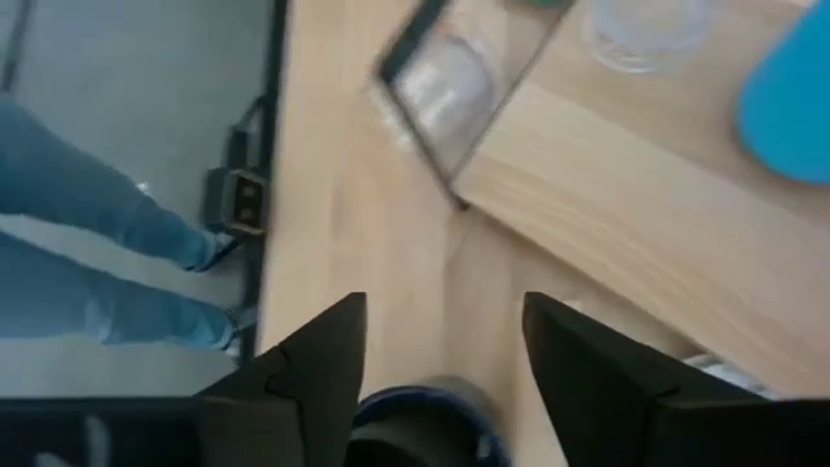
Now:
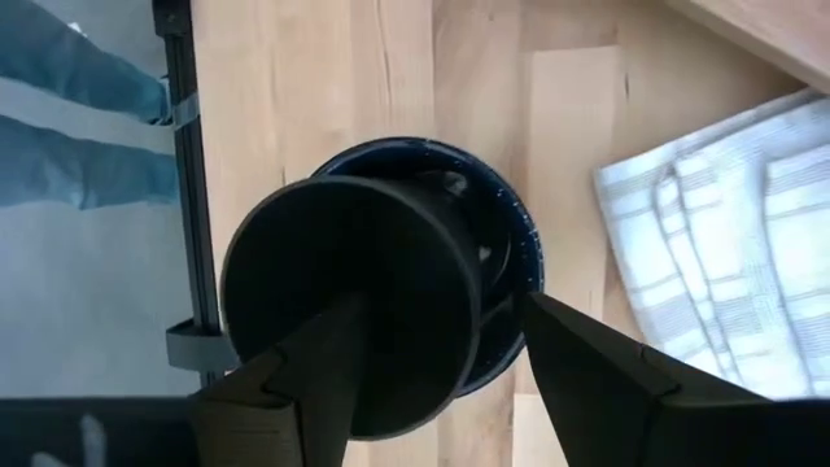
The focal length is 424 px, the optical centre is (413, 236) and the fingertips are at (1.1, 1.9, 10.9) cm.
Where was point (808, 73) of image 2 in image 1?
[702, 348]
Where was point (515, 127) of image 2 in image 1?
[505, 355]
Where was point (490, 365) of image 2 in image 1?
out of view
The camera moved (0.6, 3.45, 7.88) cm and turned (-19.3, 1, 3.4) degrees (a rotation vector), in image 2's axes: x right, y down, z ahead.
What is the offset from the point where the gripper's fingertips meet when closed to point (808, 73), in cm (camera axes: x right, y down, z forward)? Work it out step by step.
Same point in image 1: (702, 348)
Lens distortion: small
Without the rotation = (702, 348) rotated by (19.3, -1, -3.4) degrees = (686, 186)
Disparity in x = 686 - 808 = -122 px
Pixels from centre = 686 - 413 = 273 px
Depth = (focal length · move right - pixels from centre · move ahead) / disparity = (424 · 0.6 - 273 · 7.88) / (-122) = (254.4 - 2151.24) / (-122) = -1896.84 / (-122) = 15.5 cm
Right of the camera ≈ 14.6 cm
Down from the camera ≈ -6.1 cm
Offset = (right, down, depth) - fingertips = (14.6, -6.1, 15.5) - (1.1, 1.9, 10.9) = (13.5, -8.0, 4.6) cm
Would the fingertips close on that exact spot? no
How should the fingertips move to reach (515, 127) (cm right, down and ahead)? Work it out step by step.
Same point in image 1: (505, 355)
Lens distortion: small
Without the rotation = (505, 355) rotated by (19.3, -1, -3.4) degrees = (497, 204)
Disparity in y = 204 - 127 = 77 px
Pixels from centre = 204 - 236 = -32 px
Depth = (focal length · move down - pixels from centre · move ahead) / disparity = (424 · 3.45 - (-32) · 7.88) / 77 = (1462.8 - (-252.16)) / 77 = 1714.96 / 77 = 22.3 cm
Right of the camera = (x - centre x) · depth / focal length = (515 - 413) · 22.3 / 424 = 5.4 cm
Down from the camera = (y - centre y) · depth / focal length = (127 - 236) · 22.3 / 424 = -5.7 cm
Offset = (right, down, depth) - fingertips = (5.4, -5.7, 22.3) - (1.1, 1.9, 10.9) = (4.3, -7.6, 11.4) cm
Would the fingertips close on that exact spot? no
